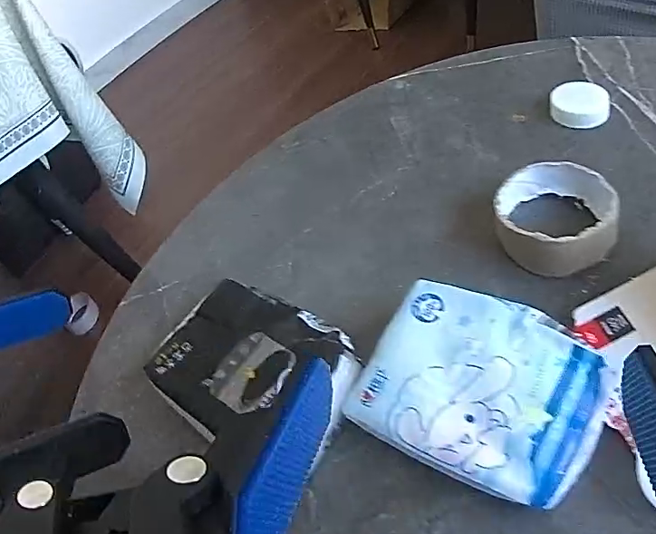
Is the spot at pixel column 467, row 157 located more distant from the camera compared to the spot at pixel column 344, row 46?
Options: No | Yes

No

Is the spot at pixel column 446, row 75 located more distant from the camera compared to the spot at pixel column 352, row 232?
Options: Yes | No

Yes

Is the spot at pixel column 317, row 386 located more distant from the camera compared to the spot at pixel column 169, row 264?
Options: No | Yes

No

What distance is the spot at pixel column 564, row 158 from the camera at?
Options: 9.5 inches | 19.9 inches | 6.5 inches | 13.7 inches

9.5 inches

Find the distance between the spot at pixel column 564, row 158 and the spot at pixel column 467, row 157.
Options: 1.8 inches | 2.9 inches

1.8 inches

